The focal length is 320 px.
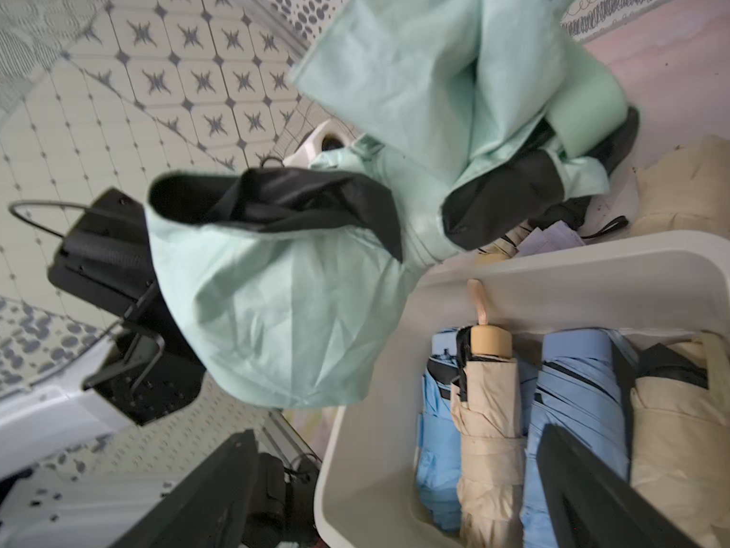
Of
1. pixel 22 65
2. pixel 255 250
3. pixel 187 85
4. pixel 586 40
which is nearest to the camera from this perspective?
pixel 255 250

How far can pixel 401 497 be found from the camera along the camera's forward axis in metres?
0.33

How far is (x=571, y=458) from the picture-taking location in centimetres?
7.6

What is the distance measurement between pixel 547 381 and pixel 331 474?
0.20 metres

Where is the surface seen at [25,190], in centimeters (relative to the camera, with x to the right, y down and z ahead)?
(-53.0, -12.4, 55.0)

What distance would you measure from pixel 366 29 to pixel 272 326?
95mm

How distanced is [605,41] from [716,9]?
12.8 cm

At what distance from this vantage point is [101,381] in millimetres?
261

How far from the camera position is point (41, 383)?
28.8cm

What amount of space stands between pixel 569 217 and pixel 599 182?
0.877ft

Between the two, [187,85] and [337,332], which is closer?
[337,332]

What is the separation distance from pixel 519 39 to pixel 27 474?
1.709 feet

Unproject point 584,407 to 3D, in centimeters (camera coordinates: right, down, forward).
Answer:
(15.9, 8.9, 22.0)

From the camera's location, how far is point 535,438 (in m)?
0.23

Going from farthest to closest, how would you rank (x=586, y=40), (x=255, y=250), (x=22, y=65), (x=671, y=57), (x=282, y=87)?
(x=282, y=87)
(x=22, y=65)
(x=586, y=40)
(x=671, y=57)
(x=255, y=250)

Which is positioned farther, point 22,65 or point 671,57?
point 22,65

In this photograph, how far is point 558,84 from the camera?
98 mm

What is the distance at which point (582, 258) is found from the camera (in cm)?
19.3

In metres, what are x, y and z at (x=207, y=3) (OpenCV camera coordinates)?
(-0.324, -0.526, 0.683)

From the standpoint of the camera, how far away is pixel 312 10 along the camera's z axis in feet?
2.24

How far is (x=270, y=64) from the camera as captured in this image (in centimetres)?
75.1

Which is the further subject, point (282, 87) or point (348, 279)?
point (282, 87)

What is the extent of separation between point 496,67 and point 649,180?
27.4cm
